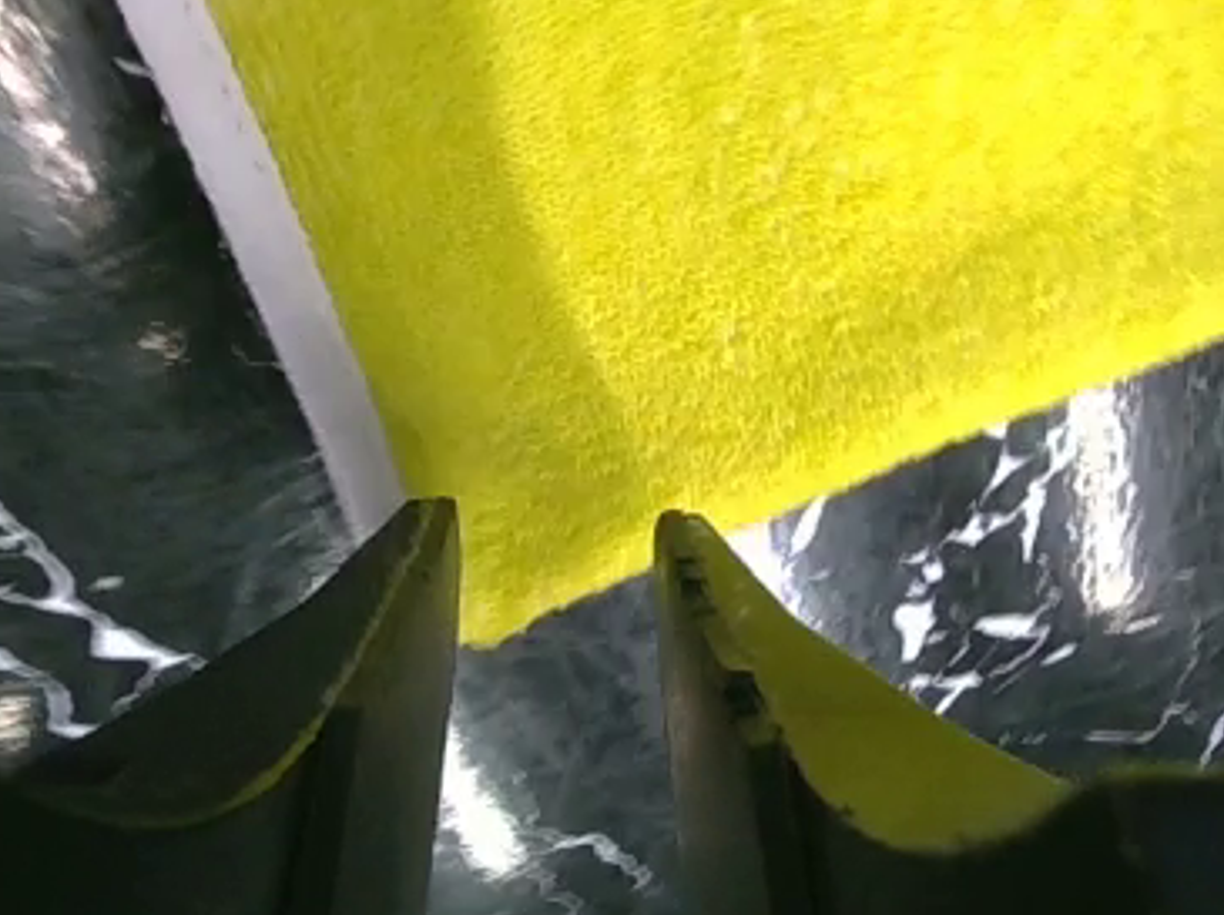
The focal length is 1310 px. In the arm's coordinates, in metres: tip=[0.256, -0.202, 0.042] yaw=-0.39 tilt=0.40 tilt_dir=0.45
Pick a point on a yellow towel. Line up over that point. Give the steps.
Yellow towel: at (816, 11)
Spot straight below the gripper: (521, 464)
Offset right in the image ≈ 0.034 m
Offset up in the image ≈ 0.054 m
Image right, in the arm's axes = (cos(yaw), sin(yaw)) = (cos(-0.39), sin(-0.39)) = (0.925, -0.380)
Image up, in the arm's axes = (-sin(yaw), cos(yaw)) = (0.380, 0.925)
Move = offset right × image right + offset up × image up = 0.034 × (0.925, -0.380) + 0.054 × (0.380, 0.925) = (0.052, 0.037) m
New position = tip + move = (0.256, -0.202) + (0.052, 0.037) = (0.308, -0.165) m
Length of the move = √(0.052² + 0.037²) = 0.064 m
Lined up already (within 0.02 m)? 0.064 ≥ 0.02, so no
